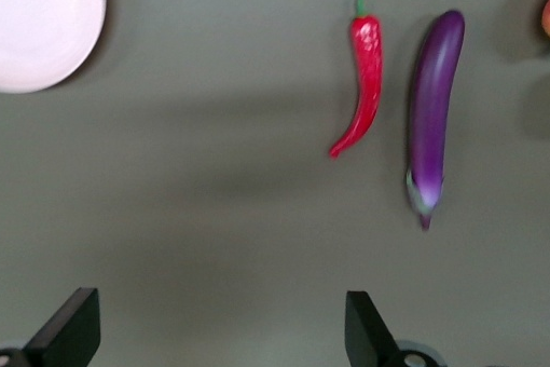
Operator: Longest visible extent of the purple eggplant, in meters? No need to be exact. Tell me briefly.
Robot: 0.22 m, roughly.
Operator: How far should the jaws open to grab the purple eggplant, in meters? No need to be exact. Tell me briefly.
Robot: Roughly 0.04 m.
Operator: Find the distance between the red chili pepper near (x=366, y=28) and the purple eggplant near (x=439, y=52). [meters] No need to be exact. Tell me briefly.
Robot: Just about 0.08 m.
